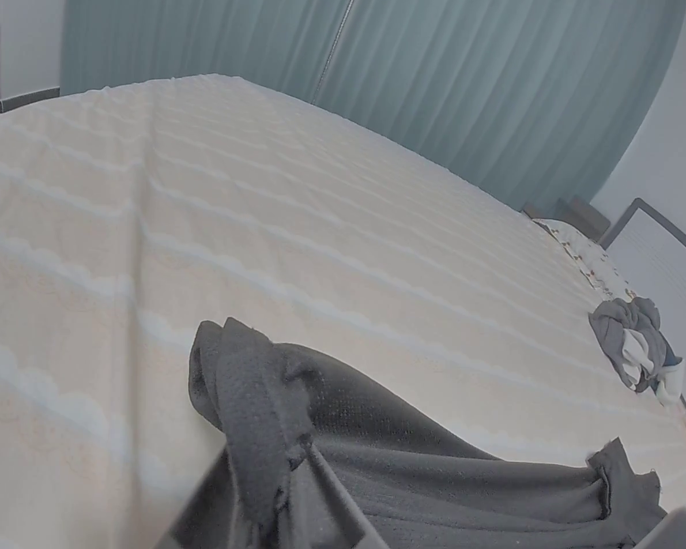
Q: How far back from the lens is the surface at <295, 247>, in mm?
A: ~282 mm.
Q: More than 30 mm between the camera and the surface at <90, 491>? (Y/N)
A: Y.
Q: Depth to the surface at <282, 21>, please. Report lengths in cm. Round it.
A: ~113 cm.
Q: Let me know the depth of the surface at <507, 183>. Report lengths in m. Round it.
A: ~1.58 m.
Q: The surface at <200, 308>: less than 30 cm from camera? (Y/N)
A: Y.
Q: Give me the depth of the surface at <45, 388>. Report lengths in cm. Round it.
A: ~9 cm.
